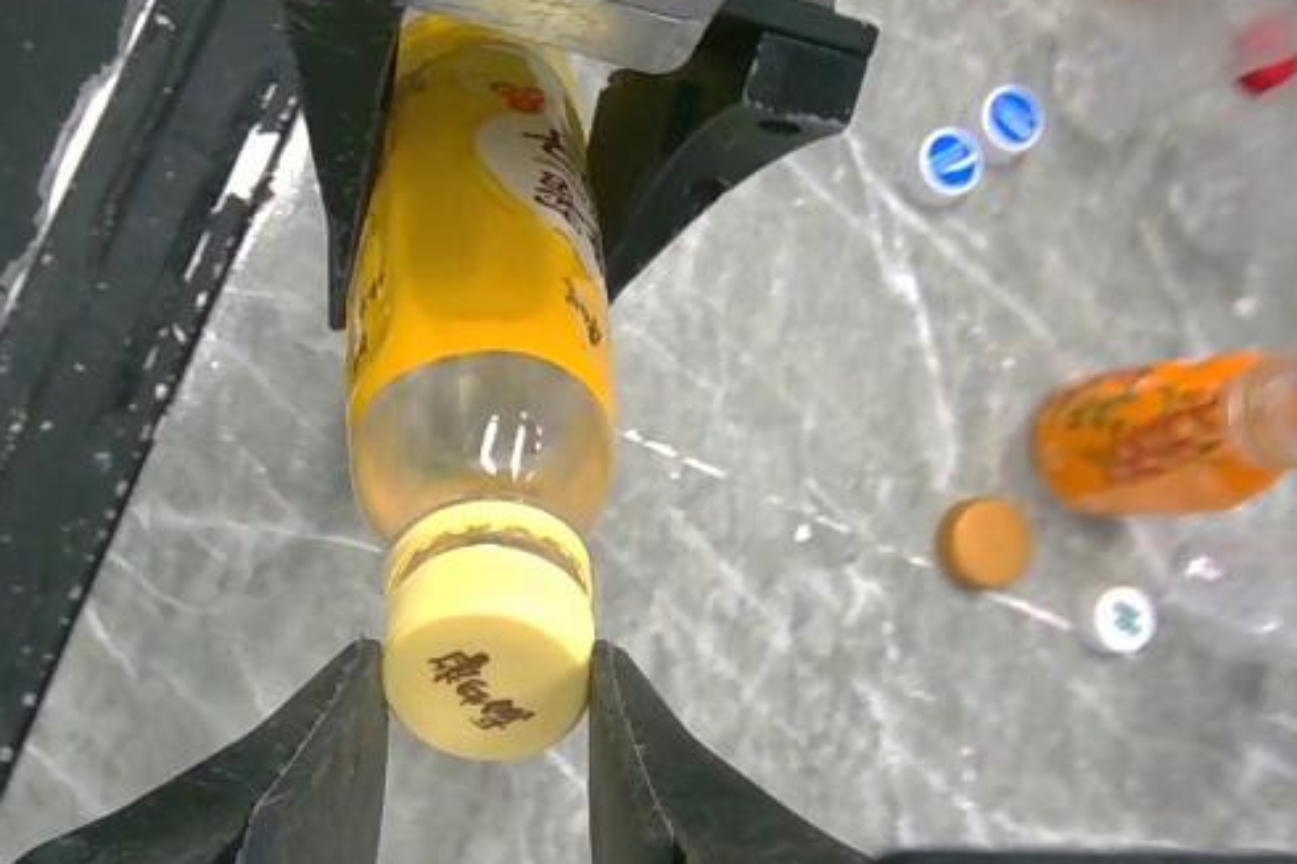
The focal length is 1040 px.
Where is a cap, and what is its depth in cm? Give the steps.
Position in the image: (487, 579)
Endpoints: (488, 503), (488, 759)
Size in the image = 759 - 503 = 256 px
Actual size ~ 3.7 cm
Distance from the camera = focal length * actual size / size in the image = 1040 * 3.7 / 256 = 15.0 cm
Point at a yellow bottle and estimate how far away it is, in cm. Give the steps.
Position in the image: (482, 373)
Endpoints: (348, 390), (610, 385)
Size in the image = sqrt((610 - 348)**2 + (390 - 385)**2) = 262 px
Actual size ~ 4.4 cm
Distance from the camera = focal length * actual size / size in the image = 1040 * 4.4 / 262 = 17.5 cm
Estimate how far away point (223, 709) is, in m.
0.386
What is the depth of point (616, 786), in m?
0.106
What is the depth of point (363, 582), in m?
0.400
